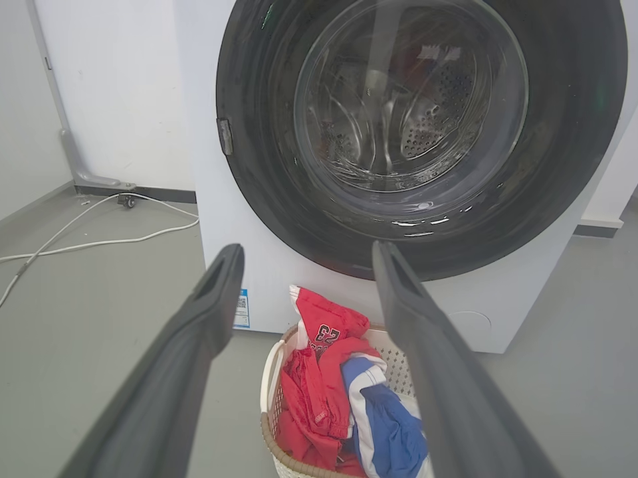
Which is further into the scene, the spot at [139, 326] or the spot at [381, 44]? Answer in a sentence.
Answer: From the camera's viewpoint, the farther of the spot at [139, 326] and the spot at [381, 44] is the spot at [139, 326].
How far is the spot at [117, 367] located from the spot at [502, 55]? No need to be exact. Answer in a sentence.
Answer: The direct distance between the spot at [117, 367] and the spot at [502, 55] works out to 83 centimeters.
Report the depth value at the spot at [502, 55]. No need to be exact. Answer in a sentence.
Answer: Relative to the camera, the spot at [502, 55] sits at a depth of 40 centimeters.
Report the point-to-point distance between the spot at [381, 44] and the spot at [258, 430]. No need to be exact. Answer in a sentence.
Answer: A straight line from the spot at [381, 44] to the spot at [258, 430] would be 62 centimeters long.
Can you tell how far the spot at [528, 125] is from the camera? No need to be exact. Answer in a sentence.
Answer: Measured from the camera, the spot at [528, 125] is 41 centimeters away.
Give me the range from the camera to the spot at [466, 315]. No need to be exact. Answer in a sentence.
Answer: Measured from the camera, the spot at [466, 315] is 62 centimeters away.
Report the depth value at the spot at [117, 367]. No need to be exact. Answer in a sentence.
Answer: In camera coordinates, the spot at [117, 367] has a depth of 64 centimeters.
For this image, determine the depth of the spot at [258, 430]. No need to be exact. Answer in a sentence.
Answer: The depth of the spot at [258, 430] is 55 centimeters.
